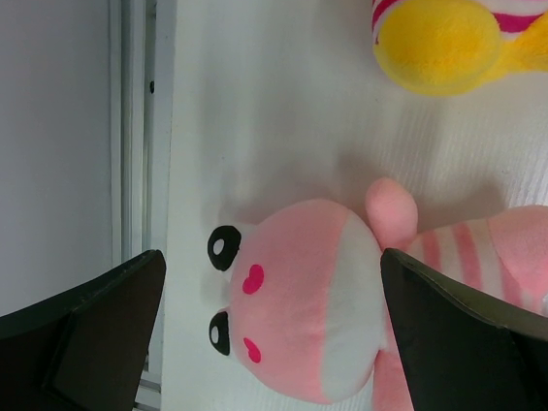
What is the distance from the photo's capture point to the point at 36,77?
243 mm

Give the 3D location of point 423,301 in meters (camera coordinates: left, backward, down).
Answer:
(-0.042, -0.107, 0.027)

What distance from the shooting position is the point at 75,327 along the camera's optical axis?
0.083 metres

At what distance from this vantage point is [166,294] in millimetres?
299

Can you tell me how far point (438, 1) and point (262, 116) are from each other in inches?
4.95

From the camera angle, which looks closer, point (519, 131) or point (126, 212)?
point (519, 131)

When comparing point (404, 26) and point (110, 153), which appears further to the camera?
point (110, 153)

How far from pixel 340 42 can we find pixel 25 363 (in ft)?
0.716

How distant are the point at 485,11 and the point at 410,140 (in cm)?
9.3

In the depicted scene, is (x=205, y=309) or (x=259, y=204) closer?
(x=259, y=204)

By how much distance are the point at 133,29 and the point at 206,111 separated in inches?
3.66

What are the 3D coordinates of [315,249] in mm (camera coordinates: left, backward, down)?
(-21, -192, 22)

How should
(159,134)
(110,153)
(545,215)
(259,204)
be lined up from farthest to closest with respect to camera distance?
1. (110,153)
2. (159,134)
3. (259,204)
4. (545,215)

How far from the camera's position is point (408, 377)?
12.0 cm

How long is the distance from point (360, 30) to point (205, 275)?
0.646ft

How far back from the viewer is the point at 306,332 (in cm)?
18.5

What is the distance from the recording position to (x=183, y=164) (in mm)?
267

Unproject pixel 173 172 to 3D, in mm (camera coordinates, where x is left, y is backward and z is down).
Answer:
(72, -271, -24)

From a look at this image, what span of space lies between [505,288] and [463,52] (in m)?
0.116

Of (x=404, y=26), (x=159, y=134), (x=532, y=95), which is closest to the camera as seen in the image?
(x=404, y=26)

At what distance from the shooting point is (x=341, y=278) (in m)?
0.187

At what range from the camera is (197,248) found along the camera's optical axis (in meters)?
0.282

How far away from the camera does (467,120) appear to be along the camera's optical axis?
0.721ft
